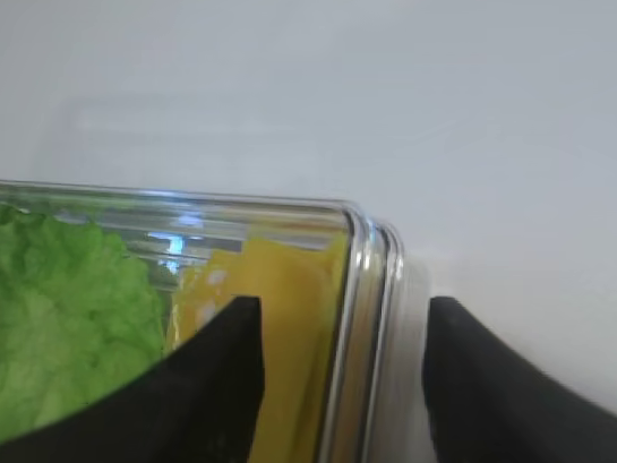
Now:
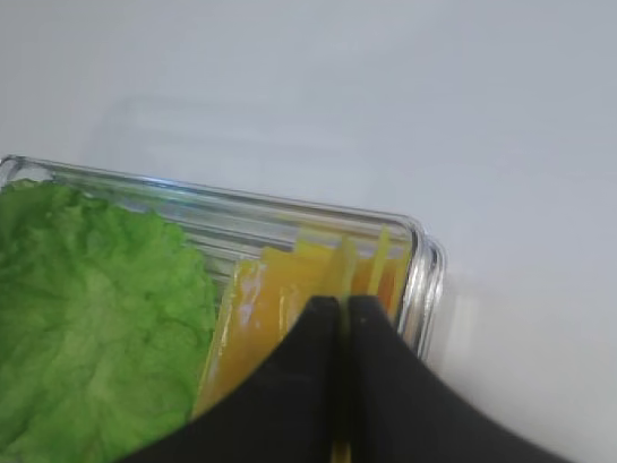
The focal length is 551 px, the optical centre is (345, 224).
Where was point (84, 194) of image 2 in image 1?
[18, 209]
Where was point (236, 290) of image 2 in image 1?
[182, 300]
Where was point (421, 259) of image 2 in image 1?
[365, 245]
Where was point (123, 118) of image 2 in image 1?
[68, 125]
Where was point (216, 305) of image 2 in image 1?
[164, 318]
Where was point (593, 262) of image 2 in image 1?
[580, 229]
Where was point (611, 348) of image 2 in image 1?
[608, 326]
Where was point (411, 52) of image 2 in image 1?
[361, 17]
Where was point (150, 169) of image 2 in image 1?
[98, 176]
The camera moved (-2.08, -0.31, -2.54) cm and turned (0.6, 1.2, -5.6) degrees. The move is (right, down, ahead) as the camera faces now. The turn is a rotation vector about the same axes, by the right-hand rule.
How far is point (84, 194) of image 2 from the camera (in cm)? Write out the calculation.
Same point in image 1: (18, 209)
Lens distortion: small
Corrected for the turn = (18, 209) rotated by (-0.6, -1.2, 5.6) degrees = (5, 182)
Shift in x = 5 - 84 = -79 px
Pixels from centre = 5 - 345 = -340 px
Depth = (focal length * move right - pixels from centre * move ahead) / shift = (551 * (-2.08) - (-340) * (-2.54)) / (-79) = (-1146.08 - 863.6) / (-79) = -2009.68 / (-79) = 25.4 cm
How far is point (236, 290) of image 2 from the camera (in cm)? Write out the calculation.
Same point in image 1: (182, 300)
Lens distortion: small
Corrected for the turn = (182, 300) rotated by (-0.6, -1.2, 5.6) degrees = (162, 289)
Shift in x = 162 - 236 = -74 px
Pixels from centre = 162 - 345 = -183 px
Depth = (focal length * move right - pixels from centre * move ahead) / shift = (551 * (-2.08) - (-183) * (-2.54)) / (-74) = (-1146.08 - 464.82) / (-74) = -1610.9 / (-74) = 21.8 cm
